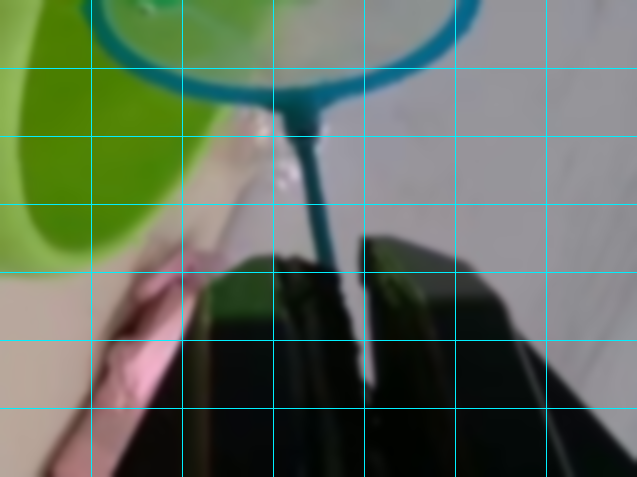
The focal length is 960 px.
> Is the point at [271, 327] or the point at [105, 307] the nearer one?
the point at [271, 327]
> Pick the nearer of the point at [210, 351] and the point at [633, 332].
the point at [210, 351]
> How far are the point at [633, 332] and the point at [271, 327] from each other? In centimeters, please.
65.7 cm
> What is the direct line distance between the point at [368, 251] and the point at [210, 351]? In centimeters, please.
2.3 cm
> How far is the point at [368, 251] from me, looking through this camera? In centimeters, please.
8.9 cm
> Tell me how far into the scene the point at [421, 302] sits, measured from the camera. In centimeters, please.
7.4 cm
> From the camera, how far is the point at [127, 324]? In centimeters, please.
54.9 cm
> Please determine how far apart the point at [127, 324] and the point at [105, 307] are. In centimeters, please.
4.0 cm
